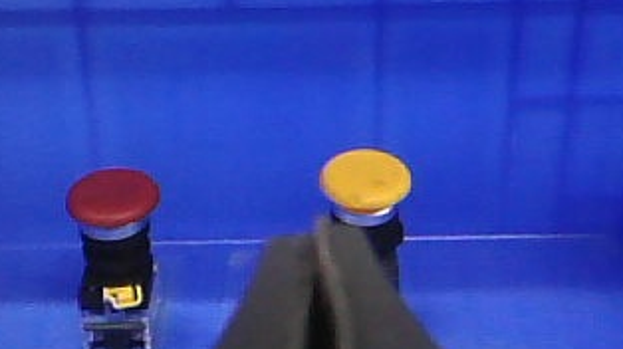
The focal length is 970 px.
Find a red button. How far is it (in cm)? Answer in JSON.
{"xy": [112, 197], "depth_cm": 39.8}
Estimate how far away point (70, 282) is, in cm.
45.8
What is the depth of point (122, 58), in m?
0.45
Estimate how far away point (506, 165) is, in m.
0.47
